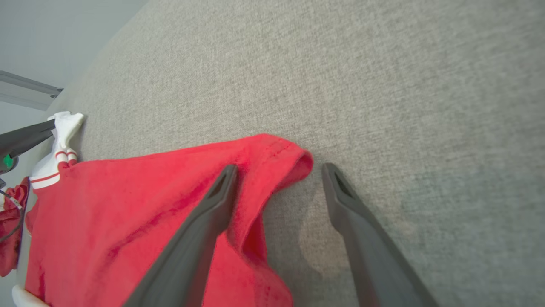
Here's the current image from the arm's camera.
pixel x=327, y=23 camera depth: 10.8 centimeters
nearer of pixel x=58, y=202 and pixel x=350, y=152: pixel x=350, y=152
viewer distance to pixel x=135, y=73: 19.5 centimeters
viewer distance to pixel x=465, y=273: 6.9 centimeters
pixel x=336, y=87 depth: 10.0 centimeters
